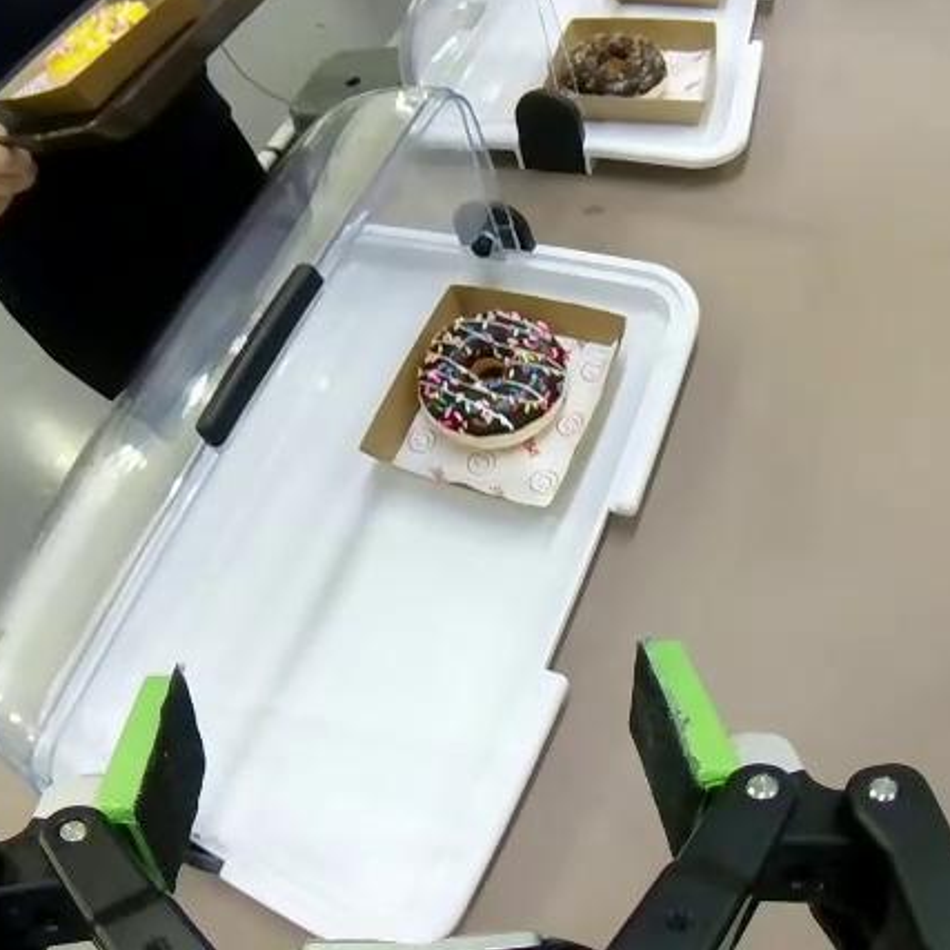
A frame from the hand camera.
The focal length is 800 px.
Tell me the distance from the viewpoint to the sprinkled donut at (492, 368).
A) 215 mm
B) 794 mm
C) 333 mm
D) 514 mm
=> D)
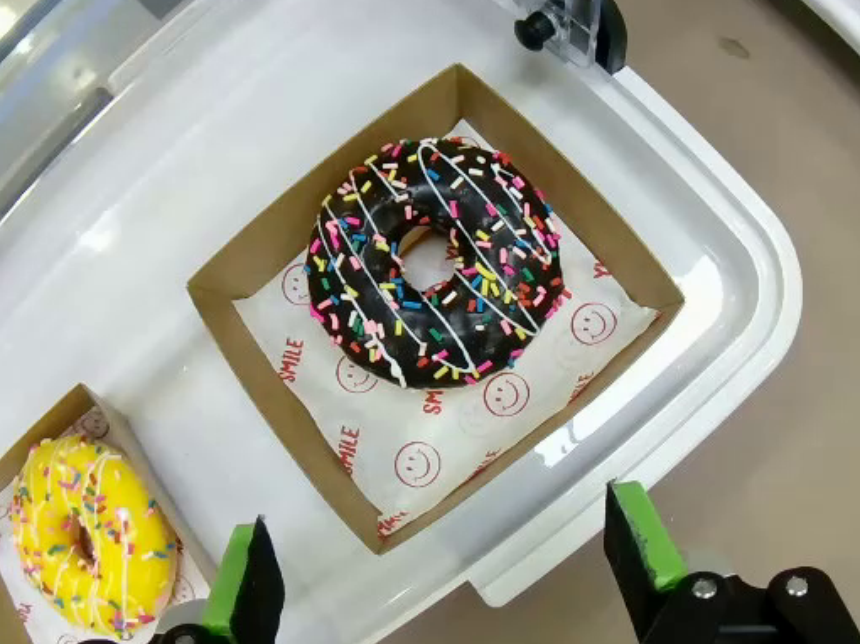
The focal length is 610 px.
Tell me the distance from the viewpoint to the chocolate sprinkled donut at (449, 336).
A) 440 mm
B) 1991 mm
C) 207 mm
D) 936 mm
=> C)
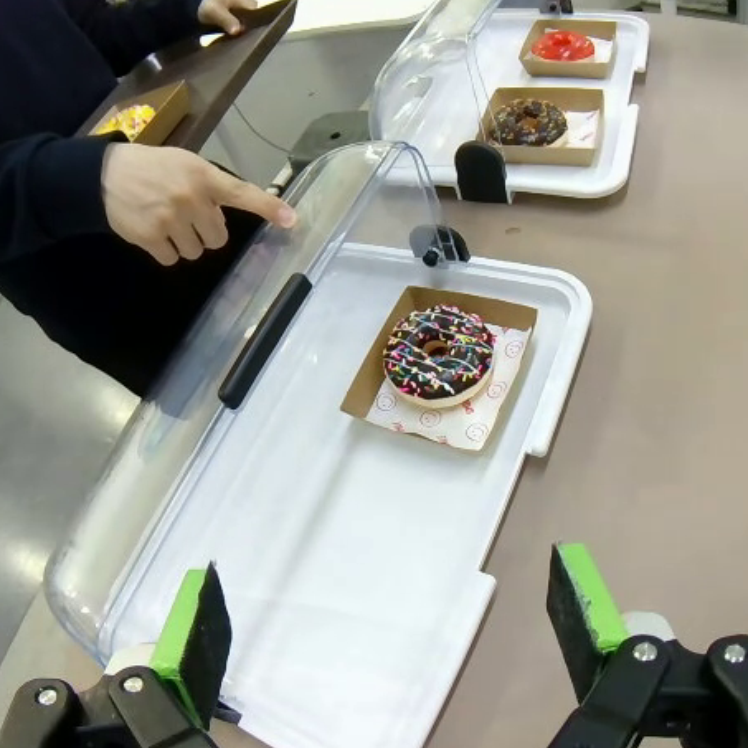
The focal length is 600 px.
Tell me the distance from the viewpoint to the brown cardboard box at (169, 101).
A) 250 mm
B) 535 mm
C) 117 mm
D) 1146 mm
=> B)
